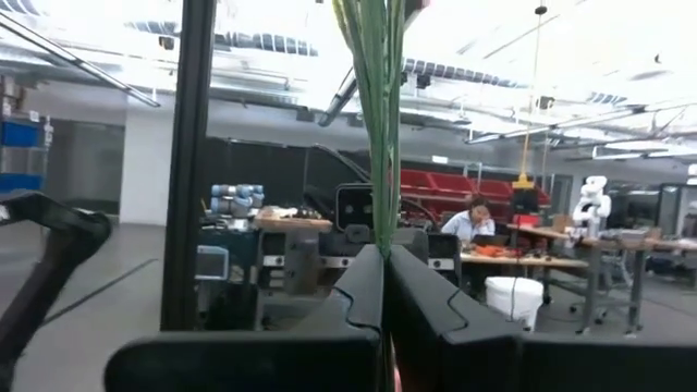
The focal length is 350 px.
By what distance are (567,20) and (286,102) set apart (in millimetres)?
3302

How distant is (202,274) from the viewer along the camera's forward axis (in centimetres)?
241.5

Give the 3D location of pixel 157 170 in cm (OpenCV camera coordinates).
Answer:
(-266.7, -37.6, 483.0)

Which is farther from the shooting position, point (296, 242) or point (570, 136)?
point (570, 136)

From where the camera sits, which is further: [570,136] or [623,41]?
[570,136]

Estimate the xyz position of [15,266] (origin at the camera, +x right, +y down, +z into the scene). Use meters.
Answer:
(-3.222, 0.661, 3.353)

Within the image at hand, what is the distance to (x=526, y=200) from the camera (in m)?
4.514

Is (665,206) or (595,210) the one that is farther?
(665,206)

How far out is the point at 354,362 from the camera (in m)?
0.035

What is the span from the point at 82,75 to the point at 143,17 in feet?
4.349

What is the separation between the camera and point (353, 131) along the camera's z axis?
4.823 meters

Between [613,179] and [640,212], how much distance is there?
56.4cm

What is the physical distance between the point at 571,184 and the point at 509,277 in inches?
96.18

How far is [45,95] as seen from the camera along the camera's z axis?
4.124 m

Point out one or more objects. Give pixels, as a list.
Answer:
- thin green stem (379, 130)

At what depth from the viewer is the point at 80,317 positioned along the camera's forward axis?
2.812 meters

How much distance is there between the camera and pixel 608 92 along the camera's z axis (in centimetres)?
457.4

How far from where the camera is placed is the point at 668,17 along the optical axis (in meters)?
3.333
